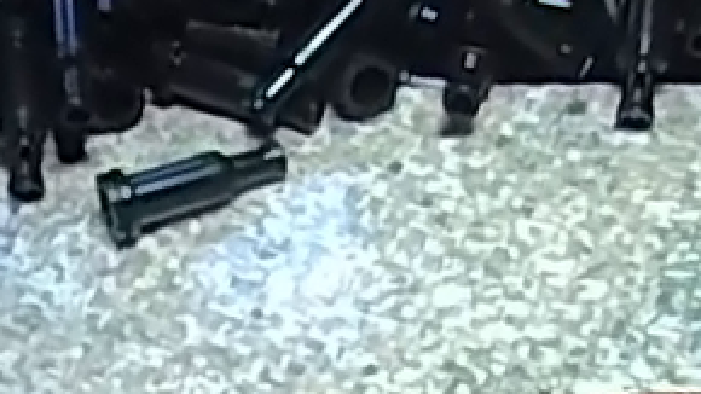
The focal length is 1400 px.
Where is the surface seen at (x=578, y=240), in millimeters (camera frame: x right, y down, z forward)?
(76, 15, 475)

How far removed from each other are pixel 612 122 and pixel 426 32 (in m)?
0.08

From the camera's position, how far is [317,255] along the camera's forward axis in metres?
0.48

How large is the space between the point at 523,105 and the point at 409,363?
0.433 feet

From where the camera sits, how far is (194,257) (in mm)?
480

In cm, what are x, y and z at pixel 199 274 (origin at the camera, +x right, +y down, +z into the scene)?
(-5.1, 2.6, 47.4)

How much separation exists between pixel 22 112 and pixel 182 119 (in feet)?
0.20

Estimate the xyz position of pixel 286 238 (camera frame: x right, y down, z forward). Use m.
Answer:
(-0.022, 0.014, 0.483)

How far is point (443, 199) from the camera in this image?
1.618ft

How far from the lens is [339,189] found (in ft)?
1.64

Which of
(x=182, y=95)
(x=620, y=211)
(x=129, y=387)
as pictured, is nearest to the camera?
(x=129, y=387)

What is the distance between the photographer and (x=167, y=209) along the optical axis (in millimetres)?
487

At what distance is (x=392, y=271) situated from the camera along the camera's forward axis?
46.9 cm

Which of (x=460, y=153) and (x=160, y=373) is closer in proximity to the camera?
(x=160, y=373)

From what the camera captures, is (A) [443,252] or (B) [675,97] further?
(B) [675,97]

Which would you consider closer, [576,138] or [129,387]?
[129,387]

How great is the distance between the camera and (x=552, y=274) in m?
0.46

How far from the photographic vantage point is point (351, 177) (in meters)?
0.50

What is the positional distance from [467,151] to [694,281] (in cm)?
9.7

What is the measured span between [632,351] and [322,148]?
0.458 ft

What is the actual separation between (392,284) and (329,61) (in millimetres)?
96

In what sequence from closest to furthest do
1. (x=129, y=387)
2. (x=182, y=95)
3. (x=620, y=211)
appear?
(x=129, y=387), (x=620, y=211), (x=182, y=95)

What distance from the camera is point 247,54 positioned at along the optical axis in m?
0.52
